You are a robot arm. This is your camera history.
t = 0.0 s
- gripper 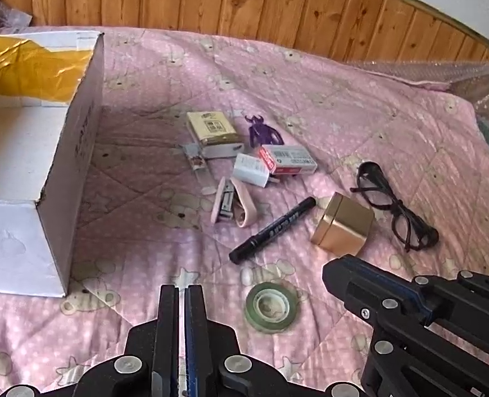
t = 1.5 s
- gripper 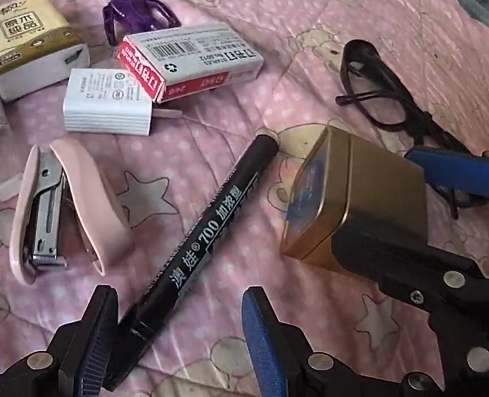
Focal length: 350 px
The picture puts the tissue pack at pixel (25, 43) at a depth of 14.2 cm.
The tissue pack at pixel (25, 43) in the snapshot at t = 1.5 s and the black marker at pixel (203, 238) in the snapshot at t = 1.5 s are 13.7 cm apart.
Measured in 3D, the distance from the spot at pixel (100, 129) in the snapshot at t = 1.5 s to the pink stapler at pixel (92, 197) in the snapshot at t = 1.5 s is 5.0 cm.
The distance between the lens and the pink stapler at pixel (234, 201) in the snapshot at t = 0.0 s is 37.8 cm.
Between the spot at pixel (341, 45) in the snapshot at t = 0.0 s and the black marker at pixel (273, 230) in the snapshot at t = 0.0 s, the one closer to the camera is the black marker at pixel (273, 230) in the snapshot at t = 0.0 s.
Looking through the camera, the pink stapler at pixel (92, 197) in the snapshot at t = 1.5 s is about 11.9 cm away.
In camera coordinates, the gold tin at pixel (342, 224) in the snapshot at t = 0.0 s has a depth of 34.3 cm.
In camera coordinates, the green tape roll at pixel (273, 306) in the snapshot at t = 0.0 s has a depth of 30.8 cm.
